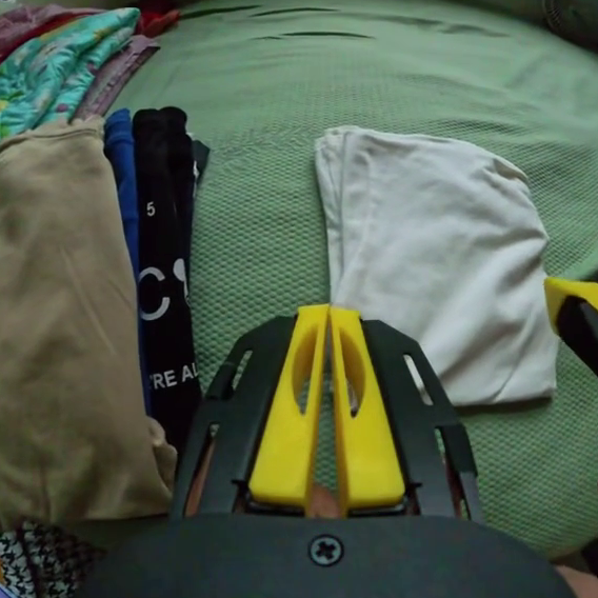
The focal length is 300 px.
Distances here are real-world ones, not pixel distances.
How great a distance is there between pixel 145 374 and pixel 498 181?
49.9cm

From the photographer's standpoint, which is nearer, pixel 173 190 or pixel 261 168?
pixel 173 190

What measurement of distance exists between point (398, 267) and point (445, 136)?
11.59 inches

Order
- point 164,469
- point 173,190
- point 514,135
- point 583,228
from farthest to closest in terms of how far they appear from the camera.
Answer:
point 514,135 → point 583,228 → point 173,190 → point 164,469

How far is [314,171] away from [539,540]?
0.59 metres

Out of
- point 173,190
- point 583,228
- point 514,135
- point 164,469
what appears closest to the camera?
point 164,469

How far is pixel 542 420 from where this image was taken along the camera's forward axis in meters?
0.27

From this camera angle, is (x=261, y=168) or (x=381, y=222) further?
(x=261, y=168)

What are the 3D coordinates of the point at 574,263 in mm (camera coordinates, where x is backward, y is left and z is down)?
(-324, -413, -65)

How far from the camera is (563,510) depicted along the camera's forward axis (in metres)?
0.21

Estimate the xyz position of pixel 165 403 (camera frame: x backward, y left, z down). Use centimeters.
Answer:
(-26.4, 13.3, 9.9)

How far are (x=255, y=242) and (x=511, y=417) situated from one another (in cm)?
38.2

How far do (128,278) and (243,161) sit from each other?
0.27 metres

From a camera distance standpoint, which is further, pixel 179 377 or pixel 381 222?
pixel 381 222

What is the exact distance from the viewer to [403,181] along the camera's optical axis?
1.196ft

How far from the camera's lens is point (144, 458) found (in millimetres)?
219

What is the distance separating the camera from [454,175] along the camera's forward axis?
357mm

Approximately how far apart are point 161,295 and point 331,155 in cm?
28.6

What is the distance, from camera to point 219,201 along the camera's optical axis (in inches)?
15.81

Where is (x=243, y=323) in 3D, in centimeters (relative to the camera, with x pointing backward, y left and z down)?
(-33.7, 6.4, 2.8)

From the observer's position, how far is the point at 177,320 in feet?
0.91

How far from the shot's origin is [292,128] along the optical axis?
44.8cm

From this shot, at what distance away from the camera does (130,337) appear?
0.24m
